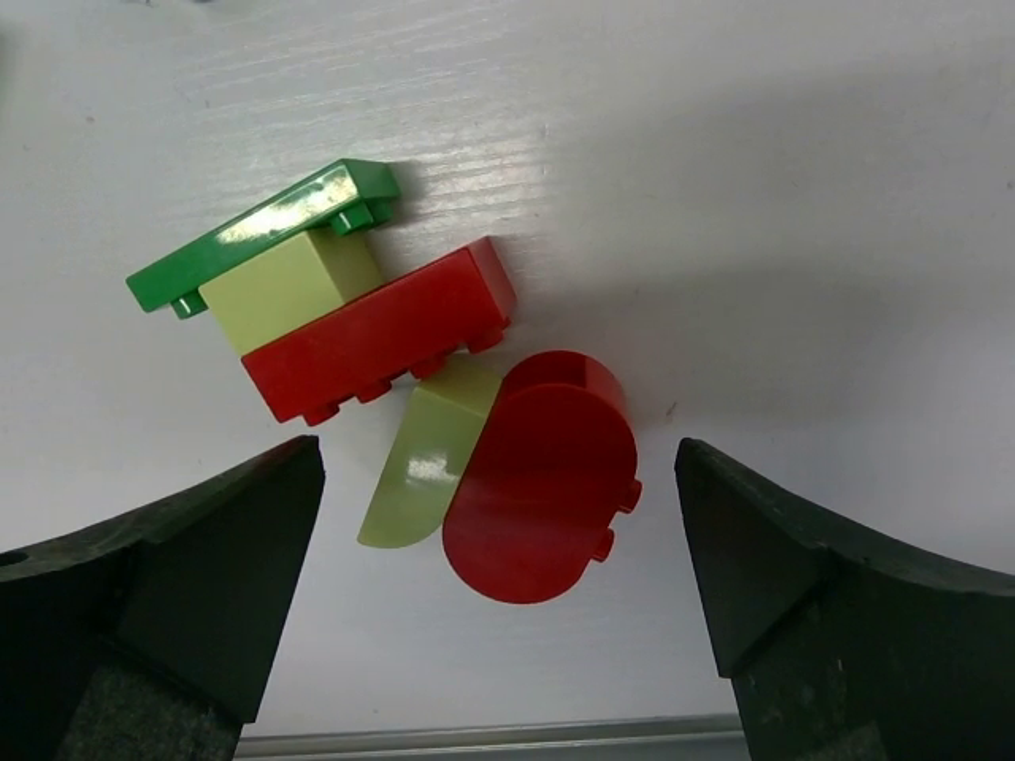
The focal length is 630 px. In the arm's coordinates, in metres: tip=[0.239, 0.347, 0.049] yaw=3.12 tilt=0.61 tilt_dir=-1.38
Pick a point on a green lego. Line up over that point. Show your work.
Green lego: at (346, 197)
Spot straight below the gripper: (498, 452)
Gap right in the picture ≈ -0.033 m
Gap up in the picture ≈ 0.060 m
Picture right, in the arm's axes = (cos(yaw), sin(yaw)) = (cos(3.12), sin(3.12)) = (-1.000, 0.022)
Picture up, in the arm's axes = (-sin(yaw), cos(yaw)) = (-0.022, -1.000)
Move = gap right × picture right + gap up × picture up = -0.033 × (-1.000, 0.022) + 0.060 × (-0.022, -1.000) = (0.032, -0.061) m
New position = tip + move = (0.239, 0.347) + (0.032, -0.061) = (0.271, 0.286) m
Distance to move = √(0.032² + (-0.061)²) = 0.069 m
Lined up to begin with (within 0.02 m)? 0.069 ≥ 0.02, so no
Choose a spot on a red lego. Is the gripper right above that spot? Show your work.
Red lego: at (455, 302)
Spot straight below the gripper: (498, 452)
Gap right in the picture ≈ -0.009 m
Gap up in the picture ≈ 0.037 m
Picture right, in the arm's axes = (cos(yaw), sin(yaw)) = (cos(3.12), sin(3.12)) = (-1.000, 0.022)
Picture up, in the arm's axes = (-sin(yaw), cos(yaw)) = (-0.022, -1.000)
Move = gap right × picture right + gap up × picture up = -0.009 × (-1.000, 0.022) + 0.037 × (-0.022, -1.000) = (0.008, -0.037) m
New position = tip + move = (0.239, 0.347) + (0.008, -0.037) = (0.247, 0.310) m
Distance to move = √(0.008² + (-0.037)²) = 0.038 m
Lined up (within 0.02 m)? 0.038 ≥ 0.02, so no
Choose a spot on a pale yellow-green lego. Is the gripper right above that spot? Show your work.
Pale yellow-green lego: at (319, 270)
Spot straight below the gripper: (498, 452)
Gap right in the picture ≈ -0.041 m
Gap up in the picture ≈ 0.044 m
Picture right, in the arm's axes = (cos(yaw), sin(yaw)) = (cos(3.12), sin(3.12)) = (-1.000, 0.022)
Picture up, in the arm's axes = (-sin(yaw), cos(yaw)) = (-0.022, -1.000)
Move = gap right × picture right + gap up × picture up = -0.041 × (-1.000, 0.022) + 0.044 × (-0.022, -1.000) = (0.040, -0.045) m
New position = tip + move = (0.239, 0.347) + (0.040, -0.045) = (0.279, 0.302) m
Distance to move = √(0.040² + (-0.045)²) = 0.060 m
Lined up (within 0.02 m)? 0.060 ≥ 0.02, so no
